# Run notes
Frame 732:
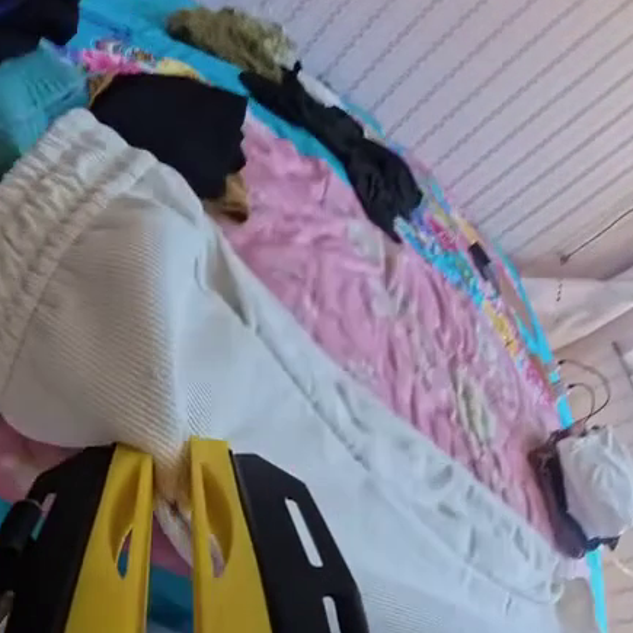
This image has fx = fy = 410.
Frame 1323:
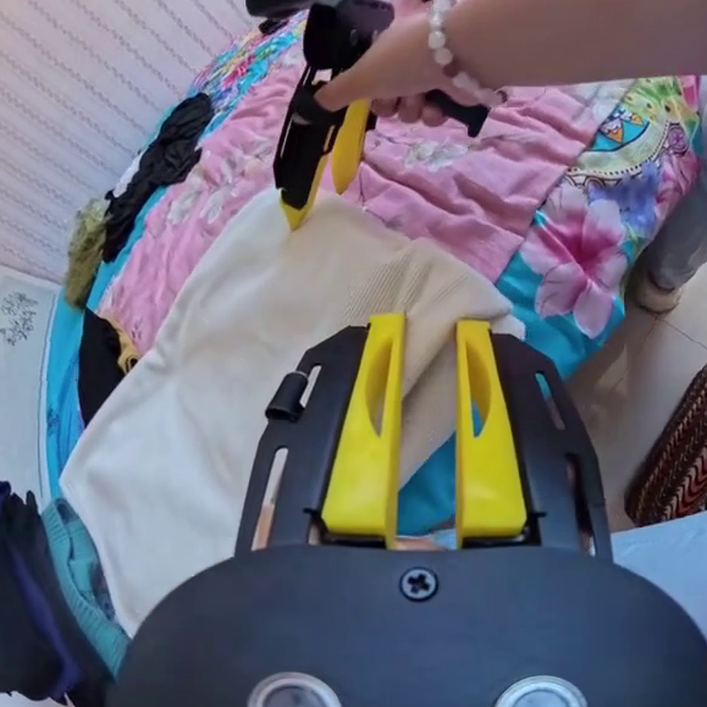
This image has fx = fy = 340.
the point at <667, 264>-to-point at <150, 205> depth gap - 390 mm
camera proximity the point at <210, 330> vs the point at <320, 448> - The point at <320, 448>
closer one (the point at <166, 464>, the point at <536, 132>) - The point at <536, 132>
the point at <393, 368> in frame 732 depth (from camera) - 672 mm
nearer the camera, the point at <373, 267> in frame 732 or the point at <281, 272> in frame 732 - The point at <281, 272> in frame 732
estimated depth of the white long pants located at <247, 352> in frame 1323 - 348 mm
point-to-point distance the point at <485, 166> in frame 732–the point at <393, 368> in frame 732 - 1962 mm
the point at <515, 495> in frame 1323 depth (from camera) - 64 mm
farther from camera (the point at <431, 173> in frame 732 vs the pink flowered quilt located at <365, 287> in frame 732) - The point at <431, 173> in frame 732
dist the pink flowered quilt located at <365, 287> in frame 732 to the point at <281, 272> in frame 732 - 235 mm
